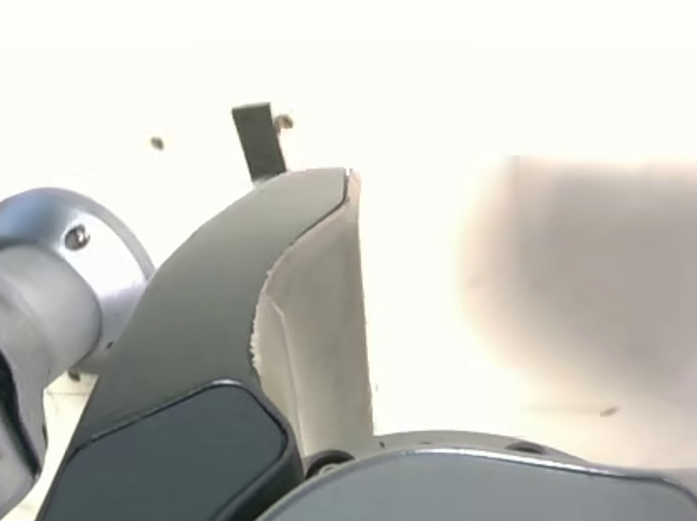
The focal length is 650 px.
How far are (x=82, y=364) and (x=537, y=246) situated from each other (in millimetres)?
238

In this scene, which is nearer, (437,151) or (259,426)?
(259,426)

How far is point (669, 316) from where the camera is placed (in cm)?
25.0

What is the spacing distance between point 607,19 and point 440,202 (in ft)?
0.29

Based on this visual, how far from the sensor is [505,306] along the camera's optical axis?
0.888 ft

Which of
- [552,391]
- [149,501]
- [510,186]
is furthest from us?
[552,391]

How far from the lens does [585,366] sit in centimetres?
27.1

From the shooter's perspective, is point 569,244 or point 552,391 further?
point 552,391

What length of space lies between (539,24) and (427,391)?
0.17 meters

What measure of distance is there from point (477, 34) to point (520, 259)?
3.50 inches

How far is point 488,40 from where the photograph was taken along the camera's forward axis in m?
0.23

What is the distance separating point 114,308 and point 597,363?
0.729 ft

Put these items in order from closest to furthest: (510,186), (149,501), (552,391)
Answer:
(149,501) < (510,186) < (552,391)

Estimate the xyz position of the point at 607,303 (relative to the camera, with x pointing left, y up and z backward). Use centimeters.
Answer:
(-10.2, -1.7, -25.5)

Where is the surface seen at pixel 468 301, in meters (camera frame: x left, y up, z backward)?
(-0.051, -0.017, -0.275)

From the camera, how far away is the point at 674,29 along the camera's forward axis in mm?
207

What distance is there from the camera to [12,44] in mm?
291

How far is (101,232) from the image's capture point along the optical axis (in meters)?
0.31

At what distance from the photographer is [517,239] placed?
0.840ft

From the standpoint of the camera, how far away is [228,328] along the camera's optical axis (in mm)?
82

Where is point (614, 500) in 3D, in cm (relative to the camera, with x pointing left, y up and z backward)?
(-2.2, -2.0, -5.5)

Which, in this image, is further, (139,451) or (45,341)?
(45,341)

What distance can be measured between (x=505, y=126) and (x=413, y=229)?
0.06 m
